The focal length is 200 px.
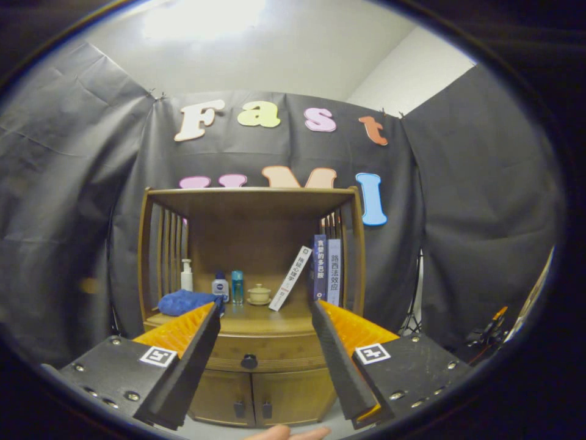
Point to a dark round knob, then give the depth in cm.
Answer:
[248, 361], 32.4 cm

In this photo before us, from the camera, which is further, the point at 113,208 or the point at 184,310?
the point at 113,208

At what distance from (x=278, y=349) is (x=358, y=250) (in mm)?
331

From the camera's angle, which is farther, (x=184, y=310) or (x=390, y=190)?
(x=390, y=190)

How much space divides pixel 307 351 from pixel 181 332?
41.8 cm

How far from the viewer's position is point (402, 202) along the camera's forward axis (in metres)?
1.010

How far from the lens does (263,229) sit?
30.67 inches

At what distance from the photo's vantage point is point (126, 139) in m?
0.659

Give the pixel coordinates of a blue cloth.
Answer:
[188,302]

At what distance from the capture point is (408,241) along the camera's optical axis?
100.2cm

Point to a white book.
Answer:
[291, 278]

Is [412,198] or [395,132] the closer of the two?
[412,198]

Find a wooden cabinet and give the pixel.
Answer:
(251, 391)

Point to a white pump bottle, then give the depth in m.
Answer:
(186,275), 0.594 m

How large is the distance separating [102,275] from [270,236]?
0.779 m

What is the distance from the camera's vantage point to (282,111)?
1.029 metres

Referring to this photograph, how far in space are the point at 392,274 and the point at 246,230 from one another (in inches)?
30.83

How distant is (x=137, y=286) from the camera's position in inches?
24.17

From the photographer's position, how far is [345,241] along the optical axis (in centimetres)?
55.9

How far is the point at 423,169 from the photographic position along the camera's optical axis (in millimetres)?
1087

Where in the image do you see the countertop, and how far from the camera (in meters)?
(251, 321), 0.459 meters

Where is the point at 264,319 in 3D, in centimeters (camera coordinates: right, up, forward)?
(-7.1, -31.2, 48.3)

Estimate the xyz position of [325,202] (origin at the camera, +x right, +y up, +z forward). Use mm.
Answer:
(97, 59, 582)
